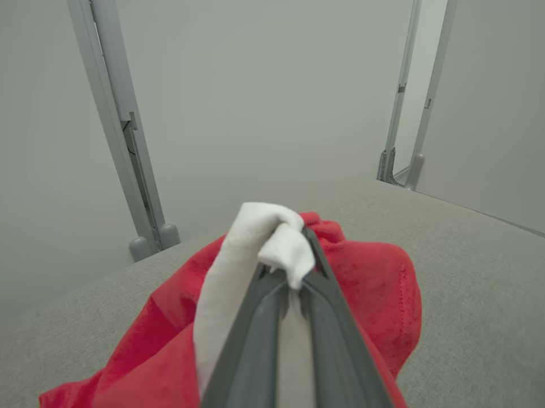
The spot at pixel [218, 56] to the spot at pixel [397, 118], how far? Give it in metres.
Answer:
0.808
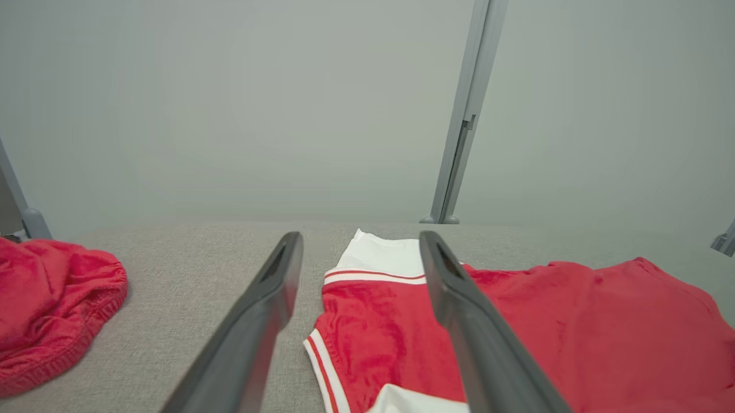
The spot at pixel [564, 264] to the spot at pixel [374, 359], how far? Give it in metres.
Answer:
0.239
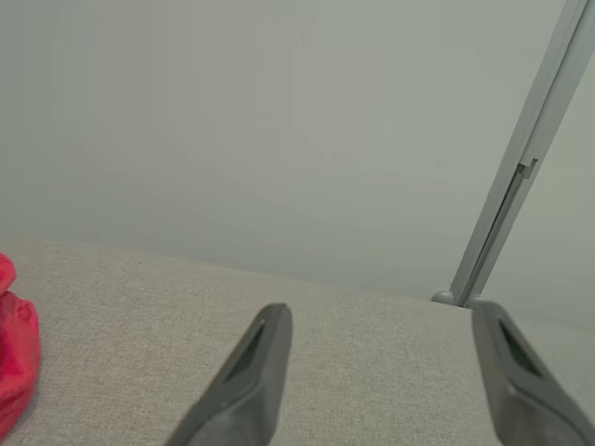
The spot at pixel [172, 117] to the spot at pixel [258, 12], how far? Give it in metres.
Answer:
0.186
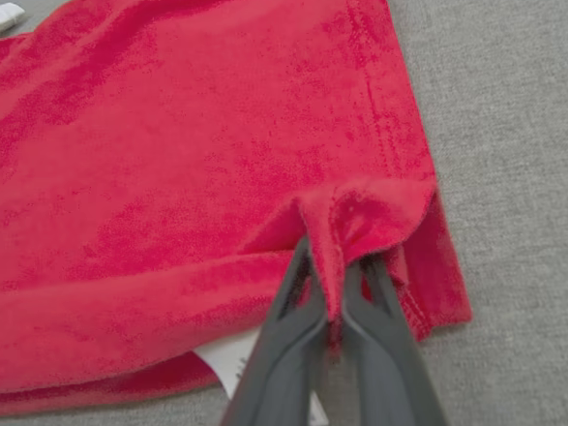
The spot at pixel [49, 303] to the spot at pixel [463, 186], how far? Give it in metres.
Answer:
0.140
